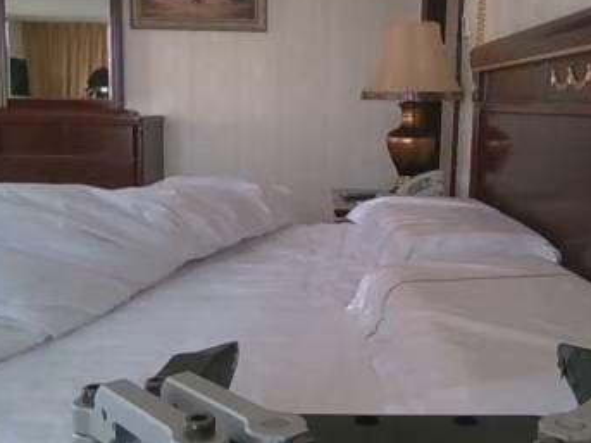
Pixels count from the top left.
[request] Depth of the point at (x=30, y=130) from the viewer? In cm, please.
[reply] I'd say 372.6 cm.
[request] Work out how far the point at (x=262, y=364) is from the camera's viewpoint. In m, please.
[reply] 1.085 m.
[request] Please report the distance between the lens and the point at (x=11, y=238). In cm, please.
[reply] Estimated at 111.6 cm.
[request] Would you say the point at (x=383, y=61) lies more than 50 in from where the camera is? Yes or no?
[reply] yes
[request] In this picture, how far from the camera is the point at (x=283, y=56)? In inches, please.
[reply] Roughly 160.2 in from the viewpoint.
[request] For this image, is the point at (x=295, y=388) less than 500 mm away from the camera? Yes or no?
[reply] no
